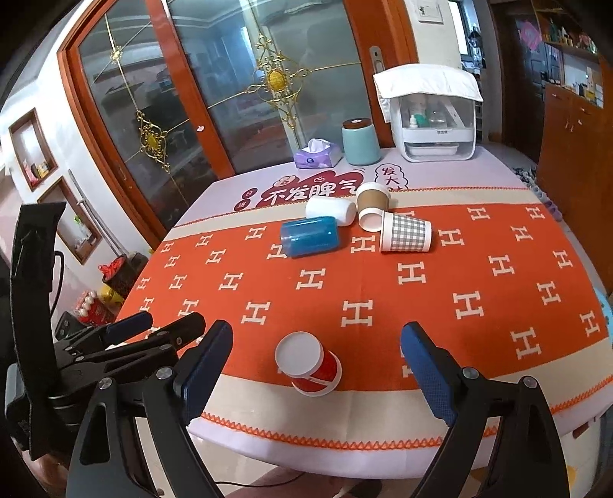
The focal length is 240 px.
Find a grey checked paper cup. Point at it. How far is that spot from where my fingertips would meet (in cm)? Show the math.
Where the fingertips would meet: pixel (317, 327), depth ≈ 12.9 cm
Grey checked paper cup: pixel (403, 234), depth ≈ 37.5 cm
Forward = object depth - fingertip depth = 37.5 - 12.9 = 24.6 cm
Right of the fingertips ≈ 14.6 cm
Down from the fingertips ≈ -8.3 cm
Straight-line distance = √(forward² + right² + down²) = √(24.6² + 14.6² + (-8.3)²) = 29.8 cm
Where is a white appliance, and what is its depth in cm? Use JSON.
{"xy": [426, 102], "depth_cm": 52.1}
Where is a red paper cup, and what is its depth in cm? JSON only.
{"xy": [313, 369], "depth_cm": 23.9}
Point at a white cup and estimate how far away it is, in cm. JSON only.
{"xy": [343, 210], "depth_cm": 46.8}
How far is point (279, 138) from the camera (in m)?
0.863
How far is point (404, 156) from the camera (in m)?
0.651
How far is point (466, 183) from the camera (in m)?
0.521
